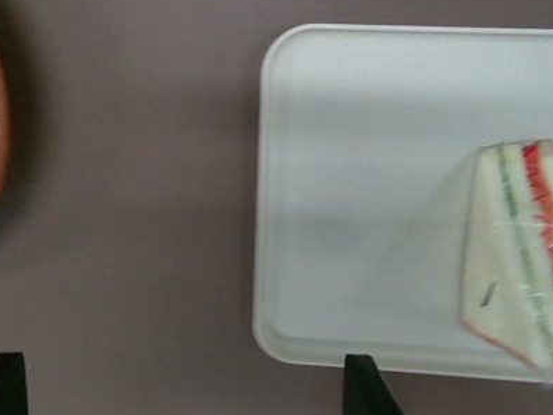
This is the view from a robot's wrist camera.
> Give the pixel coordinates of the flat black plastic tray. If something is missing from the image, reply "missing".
missing
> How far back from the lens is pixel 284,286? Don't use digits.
forty-three centimetres
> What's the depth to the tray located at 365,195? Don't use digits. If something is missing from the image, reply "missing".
forty centimetres
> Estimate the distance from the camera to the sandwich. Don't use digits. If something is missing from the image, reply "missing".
thirty-five centimetres
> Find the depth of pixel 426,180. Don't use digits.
forty centimetres
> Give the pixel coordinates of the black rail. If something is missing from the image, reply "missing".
missing
